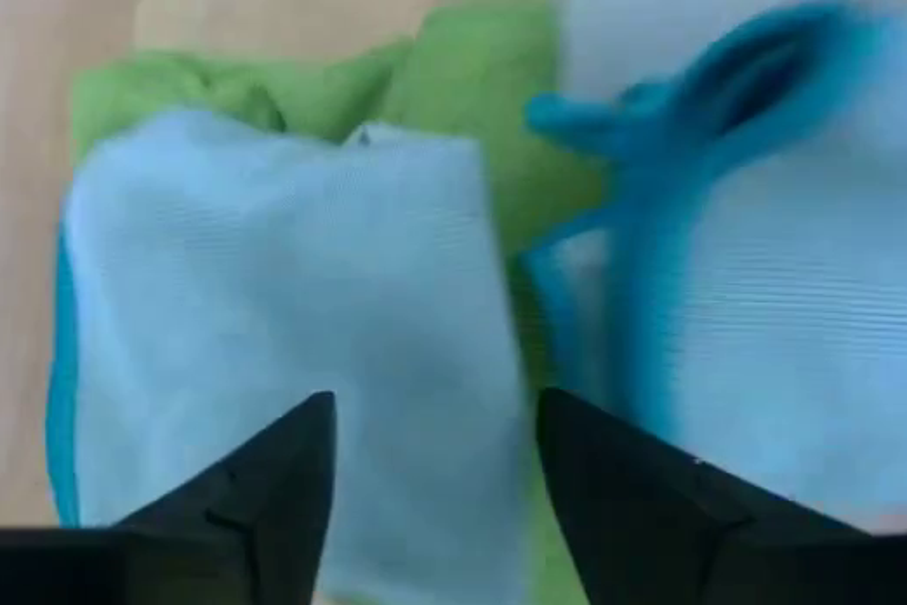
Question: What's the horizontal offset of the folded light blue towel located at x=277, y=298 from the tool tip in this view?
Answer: Left: 1.2 in

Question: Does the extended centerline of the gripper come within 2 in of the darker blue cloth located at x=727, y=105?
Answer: Nope

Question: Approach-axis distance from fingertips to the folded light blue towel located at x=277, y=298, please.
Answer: 0.4 in

